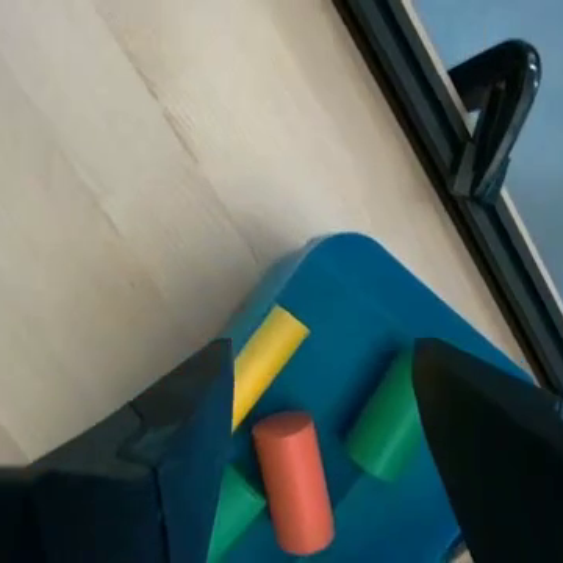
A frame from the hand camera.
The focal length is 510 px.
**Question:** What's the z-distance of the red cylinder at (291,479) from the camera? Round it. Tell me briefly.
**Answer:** It's roughly 23 centimeters from the lens.

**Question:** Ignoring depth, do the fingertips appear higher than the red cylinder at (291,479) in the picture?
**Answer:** Yes.

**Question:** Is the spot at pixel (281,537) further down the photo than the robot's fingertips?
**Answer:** Yes.

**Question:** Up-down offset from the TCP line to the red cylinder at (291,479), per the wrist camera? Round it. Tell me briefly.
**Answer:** Looks like 11 centimeters down.

